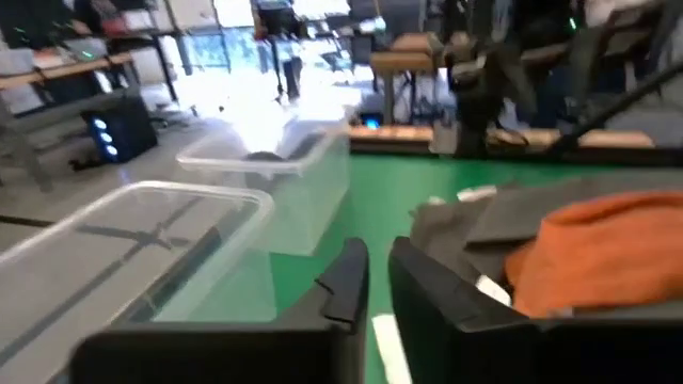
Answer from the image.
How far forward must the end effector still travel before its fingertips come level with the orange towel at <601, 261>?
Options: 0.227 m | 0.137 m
0.137 m

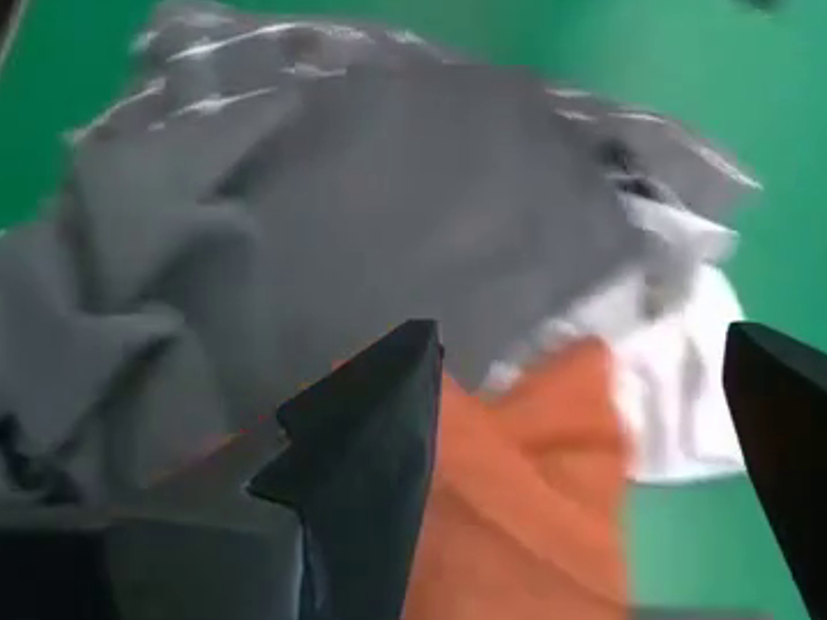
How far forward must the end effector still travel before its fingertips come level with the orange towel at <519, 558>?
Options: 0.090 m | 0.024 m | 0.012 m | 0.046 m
0.090 m

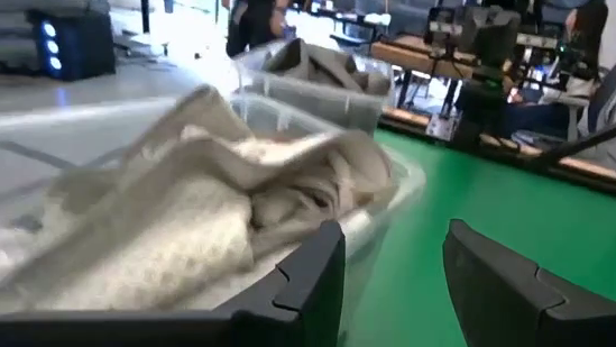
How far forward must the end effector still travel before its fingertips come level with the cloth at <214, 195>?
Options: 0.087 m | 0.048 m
0.087 m

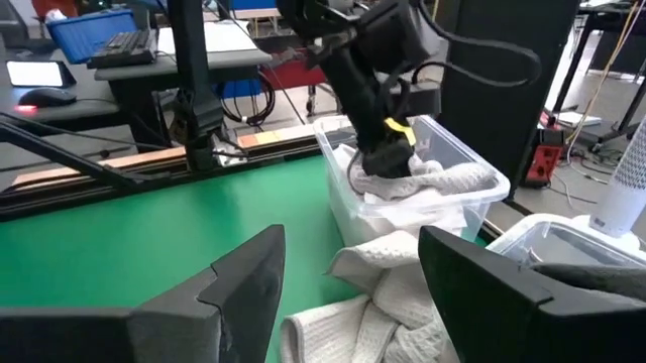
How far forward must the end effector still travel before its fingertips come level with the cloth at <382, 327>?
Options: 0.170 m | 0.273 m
0.170 m

